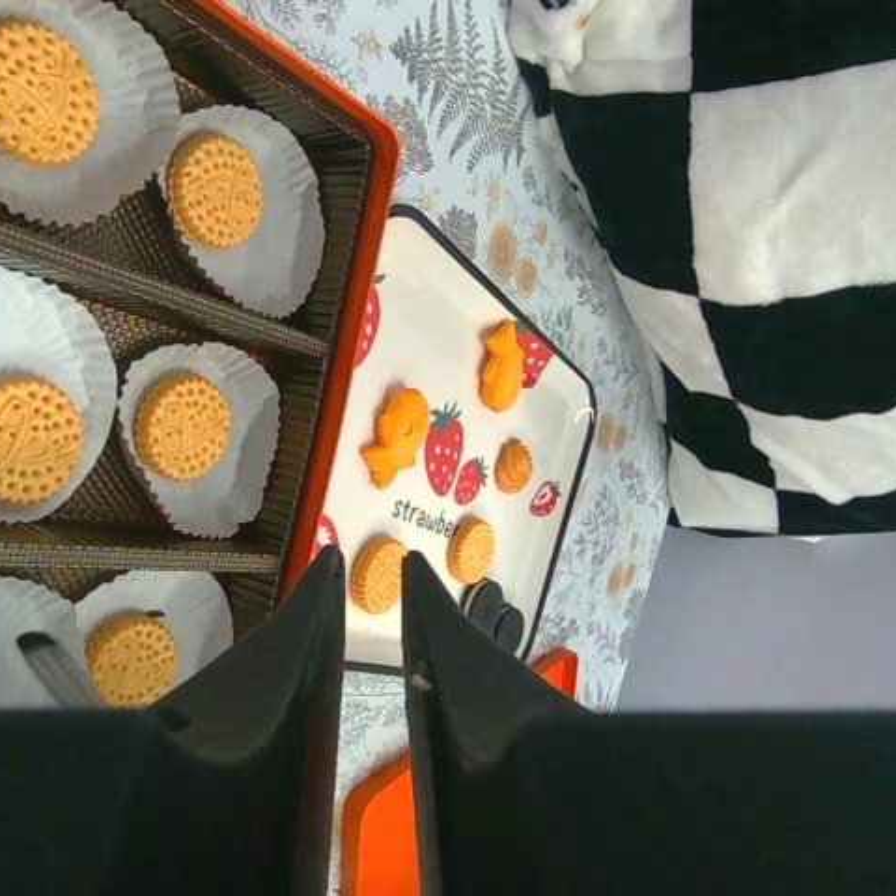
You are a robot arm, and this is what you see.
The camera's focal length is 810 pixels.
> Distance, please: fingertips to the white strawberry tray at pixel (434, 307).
roughly 15.1 inches
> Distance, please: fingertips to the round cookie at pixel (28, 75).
roughly 9.4 inches
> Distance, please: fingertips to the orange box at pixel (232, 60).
roughly 10.1 inches
